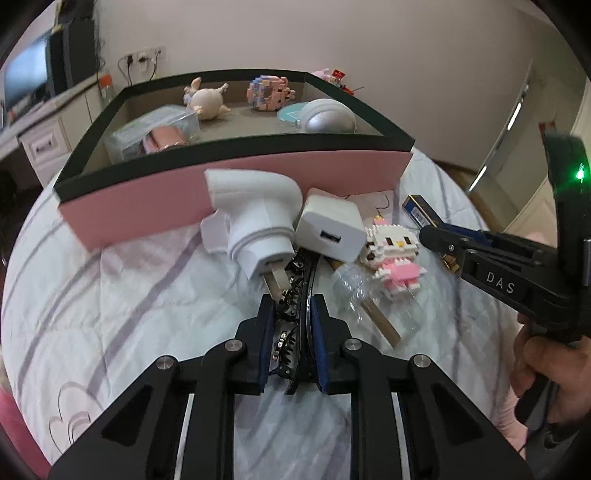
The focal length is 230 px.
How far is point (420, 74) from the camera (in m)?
1.147
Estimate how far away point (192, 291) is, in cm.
11.8
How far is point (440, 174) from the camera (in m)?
0.264
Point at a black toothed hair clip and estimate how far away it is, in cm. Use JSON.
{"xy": [296, 295], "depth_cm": 11.8}
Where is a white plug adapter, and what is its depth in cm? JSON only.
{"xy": [255, 229], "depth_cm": 10.5}
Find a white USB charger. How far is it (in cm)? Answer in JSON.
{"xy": [329, 233], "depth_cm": 12.3}
